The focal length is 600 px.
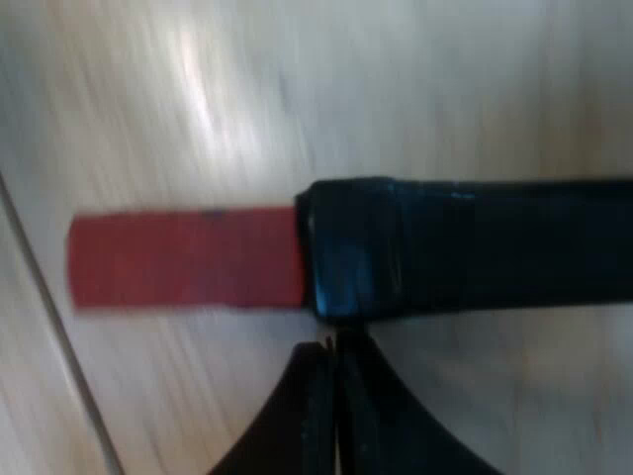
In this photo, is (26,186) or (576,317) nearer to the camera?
(576,317)

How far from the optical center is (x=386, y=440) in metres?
0.072

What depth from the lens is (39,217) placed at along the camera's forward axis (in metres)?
0.140

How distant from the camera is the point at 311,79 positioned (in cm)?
13.0

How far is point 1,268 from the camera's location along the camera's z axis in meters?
0.142

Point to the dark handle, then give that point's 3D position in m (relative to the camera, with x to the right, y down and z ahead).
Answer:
(476,242), at (0.025, -0.001, 0.099)

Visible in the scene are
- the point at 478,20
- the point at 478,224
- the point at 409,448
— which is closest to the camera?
the point at 409,448

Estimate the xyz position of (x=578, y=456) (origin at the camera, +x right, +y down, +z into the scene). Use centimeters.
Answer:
(4.9, 4.1, 11.9)

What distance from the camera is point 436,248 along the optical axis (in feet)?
0.323

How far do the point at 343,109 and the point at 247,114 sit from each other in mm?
21

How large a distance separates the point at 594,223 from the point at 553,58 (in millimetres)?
40

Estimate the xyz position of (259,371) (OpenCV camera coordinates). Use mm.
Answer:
(-14, 27, 132)

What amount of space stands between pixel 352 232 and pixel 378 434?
1.41 inches

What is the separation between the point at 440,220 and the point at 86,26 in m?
0.096

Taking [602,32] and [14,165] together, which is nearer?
[602,32]

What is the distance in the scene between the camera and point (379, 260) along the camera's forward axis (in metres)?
0.098

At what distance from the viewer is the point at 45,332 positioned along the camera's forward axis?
142 millimetres

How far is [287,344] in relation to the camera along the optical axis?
0.130 meters
